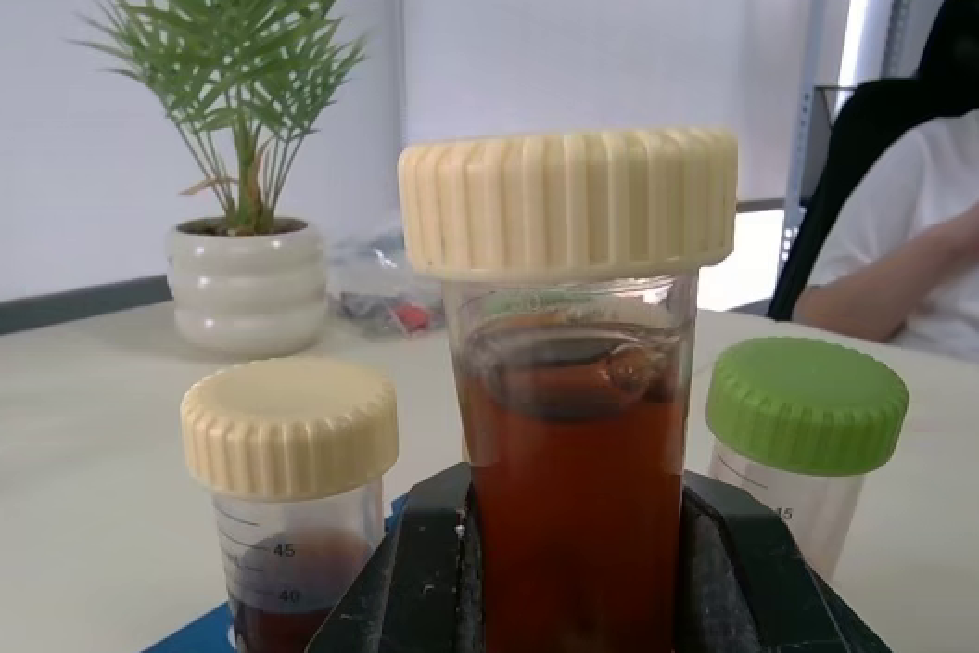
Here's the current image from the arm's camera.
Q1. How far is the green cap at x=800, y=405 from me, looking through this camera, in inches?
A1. 5 inches

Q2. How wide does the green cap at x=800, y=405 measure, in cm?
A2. 3 centimetres

